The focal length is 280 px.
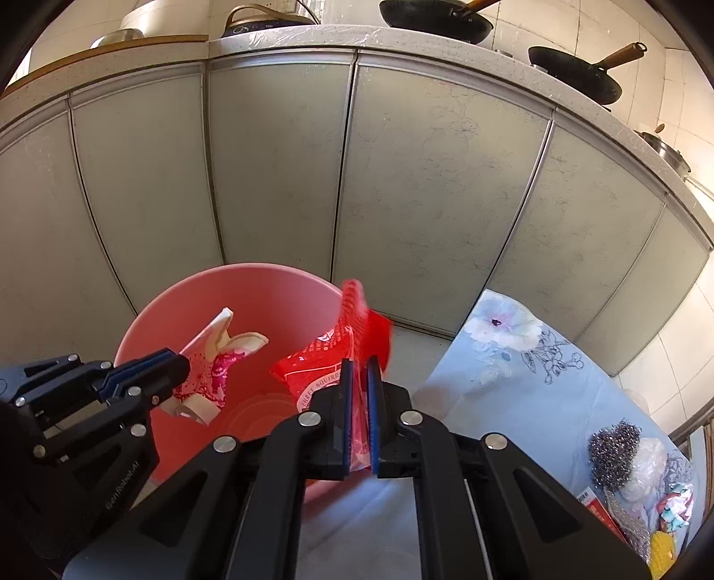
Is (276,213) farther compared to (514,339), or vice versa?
(276,213)

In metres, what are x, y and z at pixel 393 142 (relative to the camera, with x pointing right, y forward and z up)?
(0.070, 0.488, 0.304)

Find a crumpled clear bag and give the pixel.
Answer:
[645, 464]

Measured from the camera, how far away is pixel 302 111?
1.577ft

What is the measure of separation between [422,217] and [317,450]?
22.75 inches

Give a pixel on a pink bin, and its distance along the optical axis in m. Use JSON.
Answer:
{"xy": [188, 307], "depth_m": 0.237}

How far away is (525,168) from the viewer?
436mm

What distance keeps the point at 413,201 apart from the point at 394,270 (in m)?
0.20

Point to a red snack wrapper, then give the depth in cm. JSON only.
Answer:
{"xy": [325, 370], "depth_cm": 14.5}

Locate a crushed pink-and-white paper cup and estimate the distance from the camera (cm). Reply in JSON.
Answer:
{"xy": [214, 356], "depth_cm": 16.3}

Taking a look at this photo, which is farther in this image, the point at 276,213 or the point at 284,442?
the point at 276,213

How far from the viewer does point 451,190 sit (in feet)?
1.71

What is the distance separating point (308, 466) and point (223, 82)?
0.74m

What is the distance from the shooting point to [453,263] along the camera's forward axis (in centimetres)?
63.5

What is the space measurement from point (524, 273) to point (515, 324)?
1.427 feet

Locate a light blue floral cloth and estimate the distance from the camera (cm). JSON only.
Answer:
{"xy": [513, 379], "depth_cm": 20.5}

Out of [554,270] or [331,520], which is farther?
[554,270]

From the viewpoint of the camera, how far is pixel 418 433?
0.232 ft

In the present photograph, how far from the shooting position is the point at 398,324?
2.710 ft

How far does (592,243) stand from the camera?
47.1 cm

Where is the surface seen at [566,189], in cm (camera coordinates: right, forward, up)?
(43.9, 42.6, 22.3)

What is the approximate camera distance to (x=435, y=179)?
20.28 inches
